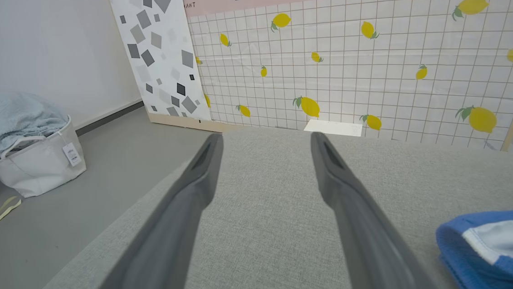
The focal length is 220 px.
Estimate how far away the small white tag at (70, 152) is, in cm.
111.0
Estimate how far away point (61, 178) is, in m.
1.037
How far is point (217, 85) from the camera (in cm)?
115.3
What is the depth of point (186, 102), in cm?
132.7
